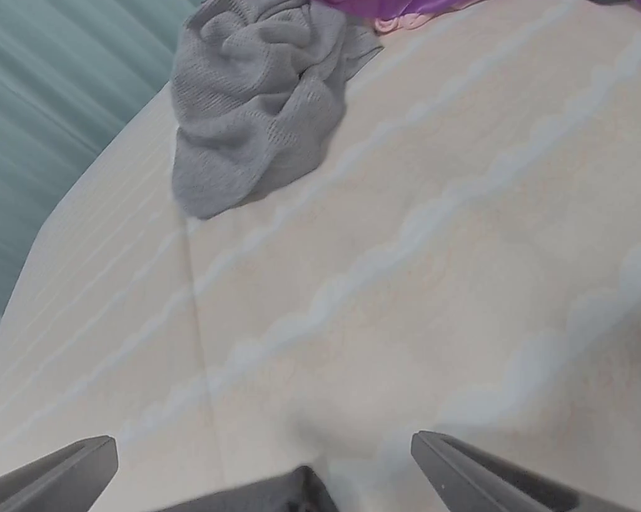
Distance of the point at (x=325, y=65) from the lens? Answer in inches. Answer in a sentence.
Answer: The picture puts the point at (x=325, y=65) at a depth of 9.5 in.
From where this photo was taken, how far away is the point at (x=348, y=110)? Answer in inches. Answer in a sentence.
Answer: Looking through the camera, the point at (x=348, y=110) is about 9.5 in away.
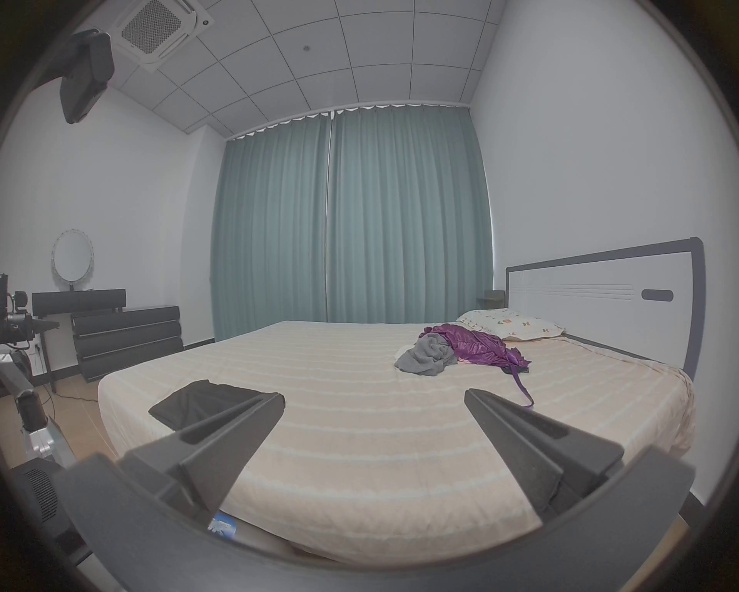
Distance of the point at (x=433, y=213) from the lens? Answer in inches. Answer in a sentence.
Answer: The picture puts the point at (x=433, y=213) at a depth of 72.4 in.
From where this photo was taken, how far away is the point at (x=241, y=263)? Answer in inches. Answer in a sentence.
Answer: Looking through the camera, the point at (x=241, y=263) is about 83.5 in away.
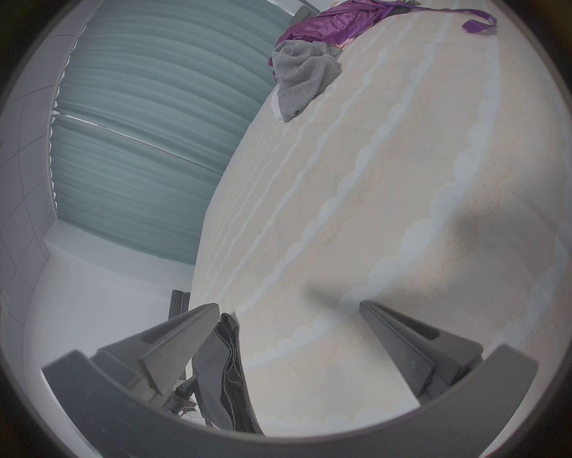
Distance of the point at (x=189, y=271) from the lens? Answer in inches. Answer in a sentence.
Answer: The picture puts the point at (x=189, y=271) at a depth of 84.4 in.
From where this photo was taken, how far away is the point at (x=147, y=199)? Answer in inches. Answer in a sentence.
Answer: Looking through the camera, the point at (x=147, y=199) is about 55.3 in away.
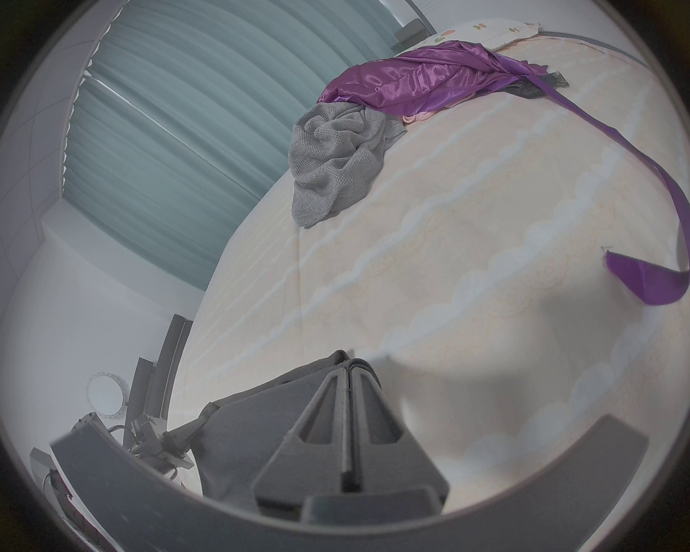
Distance of the point at (x=236, y=159) from the lens? Answer in inches. Answer in a sentence.
Answer: The picture puts the point at (x=236, y=159) at a depth of 46.1 in.
From where this photo was taken, how far away is the point at (x=226, y=315)? Answer in inches. Answer in a sentence.
Answer: Looking through the camera, the point at (x=226, y=315) is about 15.3 in away.
